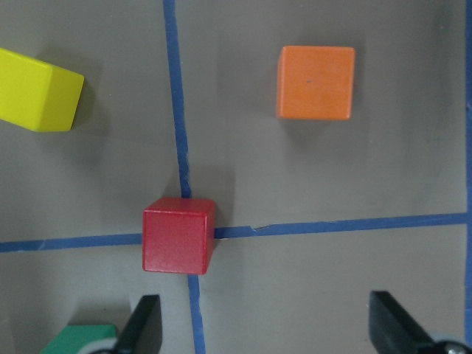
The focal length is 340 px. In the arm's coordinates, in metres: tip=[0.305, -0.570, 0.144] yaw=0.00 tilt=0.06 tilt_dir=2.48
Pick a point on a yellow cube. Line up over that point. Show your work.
Yellow cube: pixel (40, 92)
Spot straight below the gripper: (259, 229)
Gap right in the image ≈ -0.156 m
Gap up in the image ≈ 0.116 m
Image right, in the arm's axes = (cos(yaw), sin(yaw)) = (cos(0.00), sin(0.00)) = (1.000, 0.000)
Image up, in the arm's axes = (-sin(yaw), cos(yaw)) = (0.000, 1.000)
Move = gap right · image right + gap up · image up = -0.156 · (1.000, 0.000) + 0.116 · (0.000, 1.000) = (-0.156, 0.116) m
Target = tip + move = (0.305, -0.570) + (-0.156, 0.116) = (0.149, -0.454) m
Length of the move = √((-0.156)² + 0.116²) = 0.194 m
Lined up before the move (within 0.02 m)? 0.194 ≥ 0.02, so no
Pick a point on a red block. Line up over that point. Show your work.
Red block: pixel (178, 224)
Spot straight below the gripper: (259, 229)
Gap right in the image ≈ -0.061 m
Gap up in the image ≈ 0.016 m
Image right, in the arm's axes = (cos(yaw), sin(yaw)) = (cos(0.00), sin(0.00)) = (1.000, 0.000)
Image up, in the arm's axes = (-sin(yaw), cos(yaw)) = (0.000, 1.000)
Move = gap right · image right + gap up · image up = -0.061 · (1.000, 0.000) + 0.016 · (0.000, 1.000) = (-0.061, 0.016) m
Target = tip + move = (0.305, -0.570) + (-0.061, 0.016) = (0.244, -0.554) m
Length of the move = √((-0.061)² + 0.016²) = 0.063 m
Lined up before the move (within 0.02 m)? 0.063 ≥ 0.02, so no
